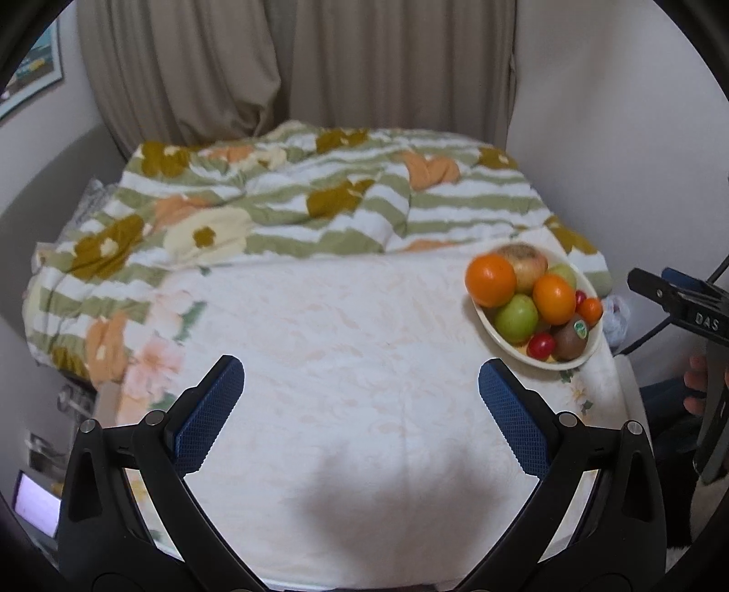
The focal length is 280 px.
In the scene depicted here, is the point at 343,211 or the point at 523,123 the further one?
the point at 523,123

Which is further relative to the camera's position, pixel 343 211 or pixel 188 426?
pixel 343 211

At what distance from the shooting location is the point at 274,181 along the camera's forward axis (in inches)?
32.53

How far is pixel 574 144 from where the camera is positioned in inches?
27.94

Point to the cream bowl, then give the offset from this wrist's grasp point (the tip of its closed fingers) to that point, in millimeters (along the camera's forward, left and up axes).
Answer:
(587, 355), offset (107, -258, -54)

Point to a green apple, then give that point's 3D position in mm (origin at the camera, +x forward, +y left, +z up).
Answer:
[515,317], at (267, -163, -42)

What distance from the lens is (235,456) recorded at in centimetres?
21.8

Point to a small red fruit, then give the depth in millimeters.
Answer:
(541, 346), 258 millimeters

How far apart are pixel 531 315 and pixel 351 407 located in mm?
213

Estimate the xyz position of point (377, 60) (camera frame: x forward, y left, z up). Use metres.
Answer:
(1.009, -0.069, 1.004)

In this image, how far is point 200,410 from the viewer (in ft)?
0.234

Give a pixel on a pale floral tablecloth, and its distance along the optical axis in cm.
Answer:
(346, 364), 28.9 cm

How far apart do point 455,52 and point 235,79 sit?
1.025 meters

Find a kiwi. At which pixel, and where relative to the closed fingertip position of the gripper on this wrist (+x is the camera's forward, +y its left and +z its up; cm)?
(572, 338), offset (11.3, -23.3, -3.2)

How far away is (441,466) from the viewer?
213mm

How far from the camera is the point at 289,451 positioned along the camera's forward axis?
226 mm

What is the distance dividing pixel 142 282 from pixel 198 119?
0.890 meters

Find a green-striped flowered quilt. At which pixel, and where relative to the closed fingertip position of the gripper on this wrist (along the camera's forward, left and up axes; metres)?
(319, 204), offset (0.606, 0.117, 0.234)

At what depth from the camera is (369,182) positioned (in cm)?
82.5

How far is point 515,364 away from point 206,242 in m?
0.746

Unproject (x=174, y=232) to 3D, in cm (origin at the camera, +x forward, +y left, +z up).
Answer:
(67.2, 54.5, 13.4)

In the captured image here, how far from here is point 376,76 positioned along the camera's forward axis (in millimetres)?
1077

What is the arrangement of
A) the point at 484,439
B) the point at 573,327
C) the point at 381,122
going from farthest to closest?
1. the point at 381,122
2. the point at 573,327
3. the point at 484,439
